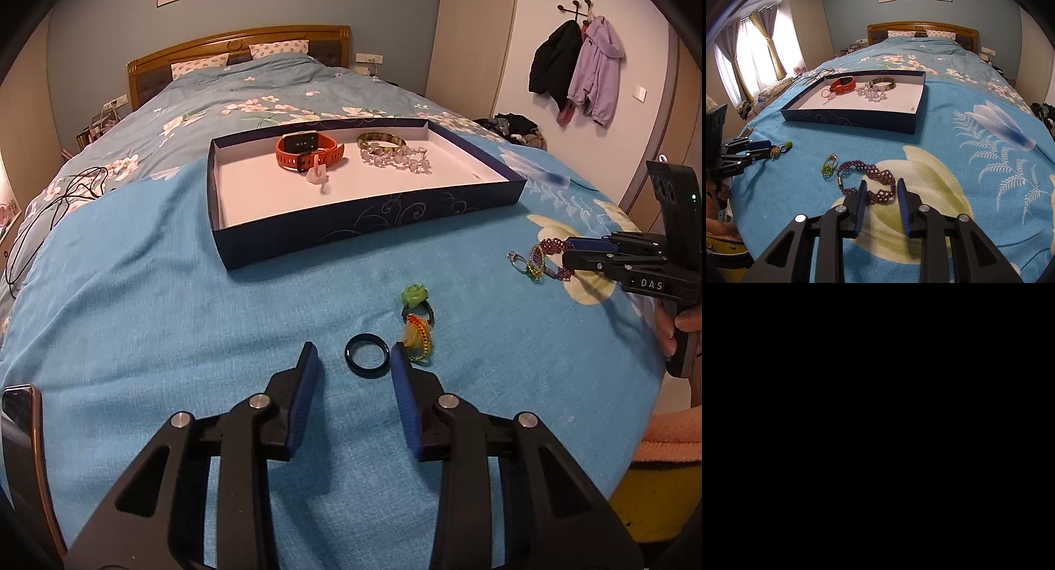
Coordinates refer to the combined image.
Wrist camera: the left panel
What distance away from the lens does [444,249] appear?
0.623ft

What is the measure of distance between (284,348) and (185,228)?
133 mm

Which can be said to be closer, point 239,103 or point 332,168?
point 332,168

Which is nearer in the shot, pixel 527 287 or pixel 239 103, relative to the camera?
pixel 527 287

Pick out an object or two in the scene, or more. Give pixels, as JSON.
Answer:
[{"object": "yellow-orange ring", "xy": [417, 338]}, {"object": "green flower ring", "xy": [415, 297]}, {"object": "black ring", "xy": [367, 354]}, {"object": "phone", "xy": [20, 421]}, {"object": "orange watch", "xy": [309, 151]}, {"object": "black cable", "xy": [57, 206]}]

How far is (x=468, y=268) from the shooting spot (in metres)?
0.18

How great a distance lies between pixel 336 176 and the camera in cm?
24.5

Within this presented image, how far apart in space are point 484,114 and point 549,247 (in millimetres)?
2104

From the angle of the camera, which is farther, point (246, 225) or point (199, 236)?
point (199, 236)

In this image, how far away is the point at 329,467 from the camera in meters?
0.09

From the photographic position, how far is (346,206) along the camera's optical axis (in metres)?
0.17

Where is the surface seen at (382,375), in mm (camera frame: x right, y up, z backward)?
(13, -45, -124)

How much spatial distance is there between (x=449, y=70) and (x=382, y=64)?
23.82 inches

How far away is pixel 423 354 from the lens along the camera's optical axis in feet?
0.42

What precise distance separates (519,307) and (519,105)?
78.82 inches

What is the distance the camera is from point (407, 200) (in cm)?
18.4

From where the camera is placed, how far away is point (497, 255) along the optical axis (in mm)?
194

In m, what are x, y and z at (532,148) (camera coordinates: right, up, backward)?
(0.393, 0.296, -0.451)
